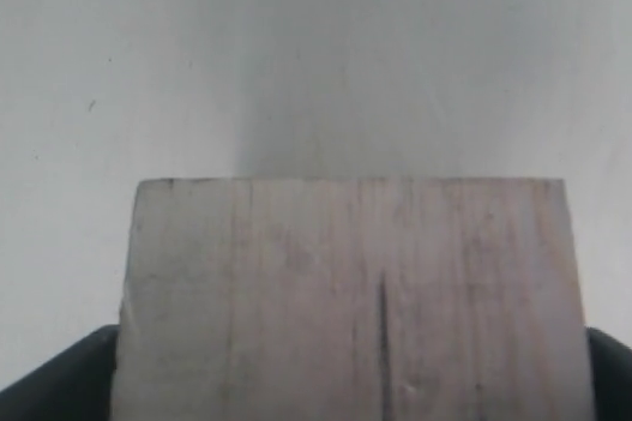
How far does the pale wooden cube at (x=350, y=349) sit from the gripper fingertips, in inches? 0.9in
